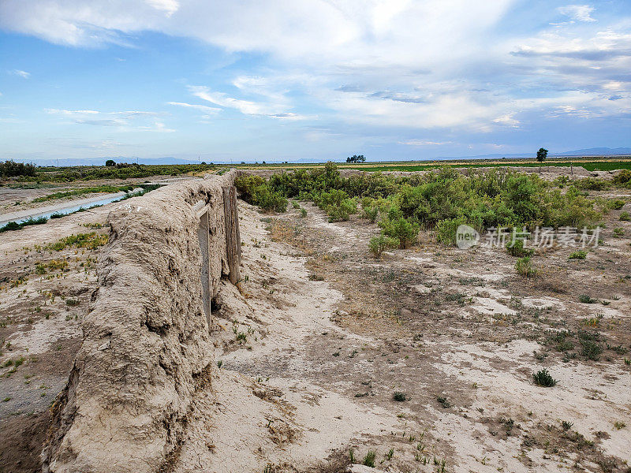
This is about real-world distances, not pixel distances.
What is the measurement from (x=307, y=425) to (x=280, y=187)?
2846cm

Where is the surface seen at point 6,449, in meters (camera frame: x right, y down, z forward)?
(-2.93, 2.03, 3.57)

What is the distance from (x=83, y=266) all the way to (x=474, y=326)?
29.9 feet

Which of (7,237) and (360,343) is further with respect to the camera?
(7,237)

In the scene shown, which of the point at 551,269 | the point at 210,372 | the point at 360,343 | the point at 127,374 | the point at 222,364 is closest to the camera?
the point at 127,374

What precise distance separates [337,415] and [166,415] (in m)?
2.41

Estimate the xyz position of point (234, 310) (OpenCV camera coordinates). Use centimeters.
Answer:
(-158, 144, 736)

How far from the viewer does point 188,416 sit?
334 cm

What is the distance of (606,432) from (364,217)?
16.9 metres

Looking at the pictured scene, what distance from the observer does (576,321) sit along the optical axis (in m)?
7.99

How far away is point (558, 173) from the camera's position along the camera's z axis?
40.6 m

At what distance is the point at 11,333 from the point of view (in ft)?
19.9

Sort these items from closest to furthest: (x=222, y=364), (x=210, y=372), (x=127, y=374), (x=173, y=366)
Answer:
(x=127, y=374)
(x=173, y=366)
(x=210, y=372)
(x=222, y=364)

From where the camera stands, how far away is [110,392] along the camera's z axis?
276 cm

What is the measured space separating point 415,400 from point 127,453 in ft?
12.8

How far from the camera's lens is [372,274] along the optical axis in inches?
455

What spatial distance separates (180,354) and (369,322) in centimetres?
537

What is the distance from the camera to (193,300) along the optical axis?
4.49 m

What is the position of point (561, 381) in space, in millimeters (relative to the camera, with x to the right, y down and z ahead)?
(3839, 2261, 5871)

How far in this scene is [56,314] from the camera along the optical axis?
6.72m

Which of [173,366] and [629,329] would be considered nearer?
[173,366]

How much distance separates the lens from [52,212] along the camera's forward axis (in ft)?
65.5
